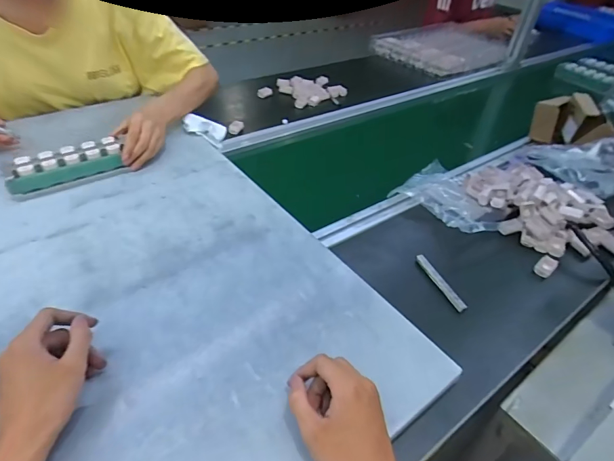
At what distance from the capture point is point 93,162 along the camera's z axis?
0.67 meters

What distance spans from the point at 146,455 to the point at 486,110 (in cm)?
159.4

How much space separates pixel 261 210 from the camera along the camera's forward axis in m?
0.64

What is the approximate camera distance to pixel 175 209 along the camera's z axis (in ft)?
2.08

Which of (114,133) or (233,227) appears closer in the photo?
(233,227)

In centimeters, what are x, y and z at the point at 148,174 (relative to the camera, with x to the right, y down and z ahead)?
(-28.8, -10.1, 70.7)

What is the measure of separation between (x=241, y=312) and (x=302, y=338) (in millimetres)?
86

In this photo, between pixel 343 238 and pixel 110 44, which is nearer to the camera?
pixel 343 238

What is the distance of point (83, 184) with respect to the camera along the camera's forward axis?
0.66 m

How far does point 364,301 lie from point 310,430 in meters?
0.20

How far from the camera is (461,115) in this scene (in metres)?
1.45

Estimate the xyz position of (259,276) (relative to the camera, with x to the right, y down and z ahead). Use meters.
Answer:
(-0.065, 0.063, 0.540)

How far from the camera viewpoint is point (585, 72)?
4.358 ft

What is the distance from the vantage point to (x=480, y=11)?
174.3cm

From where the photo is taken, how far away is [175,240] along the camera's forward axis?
1.905 feet

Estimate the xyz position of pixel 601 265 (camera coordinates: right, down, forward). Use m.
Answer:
(0.462, 0.055, 0.613)

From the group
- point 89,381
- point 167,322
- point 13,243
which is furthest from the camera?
point 13,243

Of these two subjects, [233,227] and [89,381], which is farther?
[233,227]

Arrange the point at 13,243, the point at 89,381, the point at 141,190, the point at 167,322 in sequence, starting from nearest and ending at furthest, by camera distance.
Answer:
the point at 89,381 → the point at 167,322 → the point at 13,243 → the point at 141,190

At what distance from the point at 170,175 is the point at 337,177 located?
19.05 inches

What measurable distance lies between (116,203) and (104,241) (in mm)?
89

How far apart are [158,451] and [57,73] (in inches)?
32.00

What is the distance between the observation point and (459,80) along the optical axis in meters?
1.31
